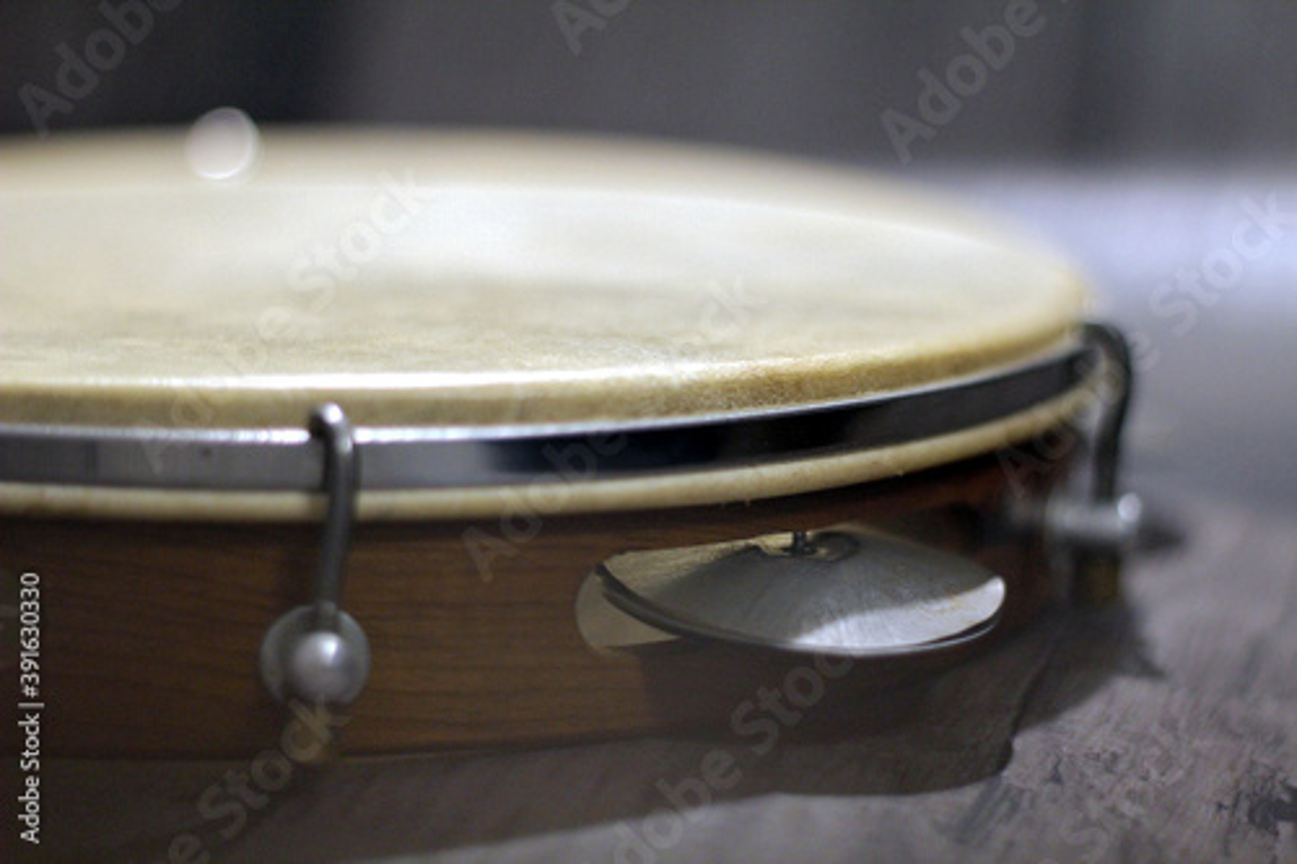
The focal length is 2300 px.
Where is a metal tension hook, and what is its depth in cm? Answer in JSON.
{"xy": [322, 624], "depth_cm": 29.6}
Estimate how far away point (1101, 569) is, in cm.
39.0
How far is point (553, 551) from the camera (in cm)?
30.9
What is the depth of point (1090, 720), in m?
0.343
